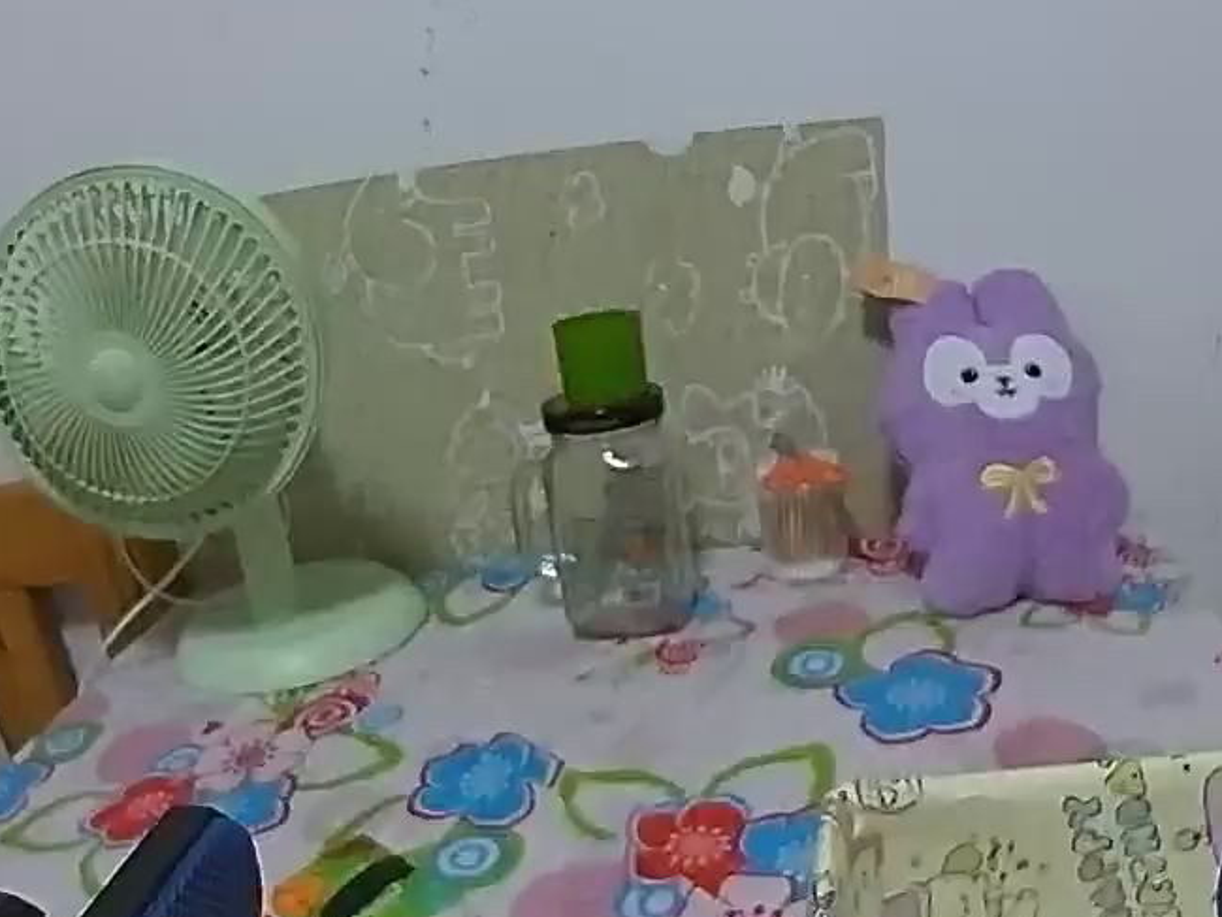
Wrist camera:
Input: Is the purple plush rabbit narrow enough for the jaws at an opening of 20 cm?
Output: Yes.
Input: which direction in depth does the pale yellow fabric box @ (1076,876) travel to get to the purple plush rabbit: farther from the camera or closer to it?
Output: Farther.
Input: Quick one: in the image, is the pale yellow fabric box @ (1076,876) down or up from the green cap @ (605,366)?
Output: Down.
Input: Compared with the pale yellow fabric box @ (1076,876), is the green desk fan down or up in the picture?
Output: Up.
Input: Along the horizontal axis of the image, is the pale yellow fabric box @ (1076,876) left or right of the green cap @ (605,366)?
Output: Right.
